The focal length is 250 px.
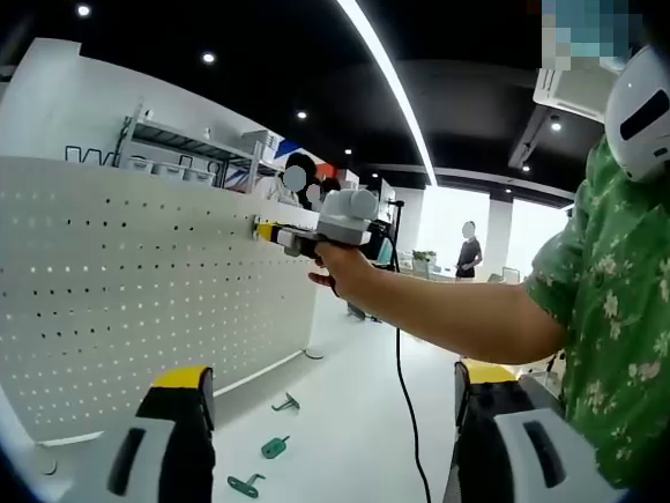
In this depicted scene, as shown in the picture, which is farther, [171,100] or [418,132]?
[418,132]

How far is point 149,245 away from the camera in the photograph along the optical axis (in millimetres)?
243

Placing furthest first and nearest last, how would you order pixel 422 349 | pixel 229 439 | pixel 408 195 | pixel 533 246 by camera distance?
pixel 408 195 > pixel 533 246 > pixel 422 349 > pixel 229 439

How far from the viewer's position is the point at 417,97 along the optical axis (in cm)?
257.5

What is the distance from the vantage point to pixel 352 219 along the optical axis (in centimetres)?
34.4

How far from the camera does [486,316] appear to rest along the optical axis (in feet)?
0.75

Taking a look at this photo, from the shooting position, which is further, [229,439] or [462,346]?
[229,439]

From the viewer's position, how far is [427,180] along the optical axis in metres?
5.70

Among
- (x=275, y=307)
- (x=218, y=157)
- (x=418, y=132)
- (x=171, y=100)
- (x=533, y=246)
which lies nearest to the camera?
(x=275, y=307)

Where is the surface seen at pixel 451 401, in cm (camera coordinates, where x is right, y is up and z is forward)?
(26.9, -34.4, 43.8)

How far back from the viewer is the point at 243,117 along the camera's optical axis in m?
2.94

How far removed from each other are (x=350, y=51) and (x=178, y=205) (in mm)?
2551

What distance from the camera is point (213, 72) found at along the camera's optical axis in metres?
2.04

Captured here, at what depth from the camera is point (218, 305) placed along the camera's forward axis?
0.36 meters

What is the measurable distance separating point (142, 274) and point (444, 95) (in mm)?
3292

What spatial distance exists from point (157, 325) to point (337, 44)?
103.55 inches

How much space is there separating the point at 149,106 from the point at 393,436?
10.268 ft

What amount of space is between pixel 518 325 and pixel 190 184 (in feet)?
1.45

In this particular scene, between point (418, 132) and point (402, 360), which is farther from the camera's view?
point (418, 132)

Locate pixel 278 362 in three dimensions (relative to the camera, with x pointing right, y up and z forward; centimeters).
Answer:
(-13.5, -26.8, 53.8)

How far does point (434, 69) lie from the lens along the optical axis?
1.90 meters

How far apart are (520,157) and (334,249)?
183.87 inches

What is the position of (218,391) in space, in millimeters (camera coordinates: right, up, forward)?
(-221, -267, 373)
